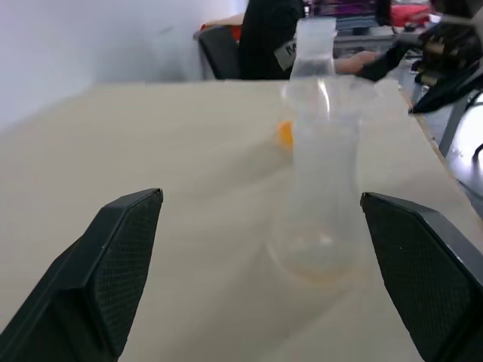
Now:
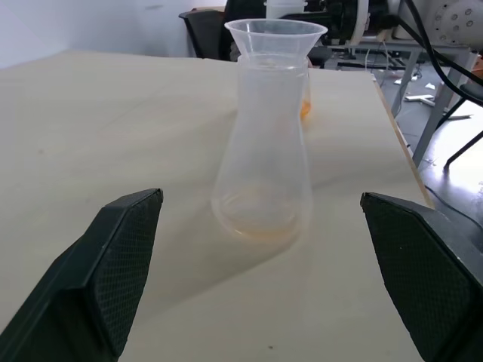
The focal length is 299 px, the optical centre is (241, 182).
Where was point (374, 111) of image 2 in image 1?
[395, 122]
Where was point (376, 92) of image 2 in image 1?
[395, 99]
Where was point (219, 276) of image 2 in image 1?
[263, 319]
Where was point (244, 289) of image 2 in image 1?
[289, 332]
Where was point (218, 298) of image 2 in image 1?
[266, 343]
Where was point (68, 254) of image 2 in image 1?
on the gripper
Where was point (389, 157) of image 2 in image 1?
[416, 173]
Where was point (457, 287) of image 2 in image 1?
on the gripper
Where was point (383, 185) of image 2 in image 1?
hidden
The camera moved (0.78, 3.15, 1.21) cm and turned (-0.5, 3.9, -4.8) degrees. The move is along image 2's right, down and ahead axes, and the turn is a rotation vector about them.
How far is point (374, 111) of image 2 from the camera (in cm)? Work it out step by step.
In image 1: (395, 122)
Lens distortion: small
Without the rotation = (395, 122) rotated by (0.5, -3.9, 4.8) degrees = (375, 133)
Disparity in y = 133 − 111 = 22 px
Pixels from centre = 133 − 182 = -49 px
Depth = (focal length × move down − pixels from centre × move ahead) ÷ disparity = (299 × 3.15 − (-49) × 1.21) ÷ 22 = (941.85 − (-59.29)) ÷ 22 = 1001.14 ÷ 22 = 45.5 cm
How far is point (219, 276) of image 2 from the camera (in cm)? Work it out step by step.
In image 1: (263, 319)
Lens distortion: small
Without the rotation = (263, 319) rotated by (0.5, -3.9, 4.8) degrees = (231, 316)
Disparity in y = 316 − 276 = 40 px
Pixels from centre = 316 − 182 = 134 px
Depth = (focal length × move down − pixels from centre × move ahead) ÷ disparity = (299 × 3.15 − 134 × 1.21) ÷ 40 = (941.85 − 162.14) ÷ 40 = 779.71 ÷ 40 = 19.5 cm
